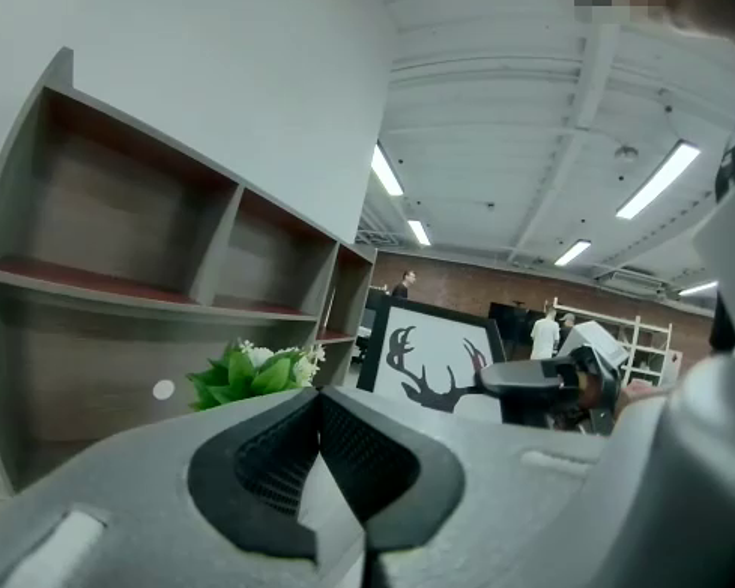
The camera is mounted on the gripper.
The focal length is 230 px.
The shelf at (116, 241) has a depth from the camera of 22.2 centimeters.
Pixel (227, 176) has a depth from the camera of 27.6 centimeters.
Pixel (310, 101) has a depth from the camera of 53.2 centimeters.
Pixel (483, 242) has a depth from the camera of 462.6 centimeters.
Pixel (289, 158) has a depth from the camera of 52.3 centimeters.
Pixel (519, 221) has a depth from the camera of 340.4 centimeters.
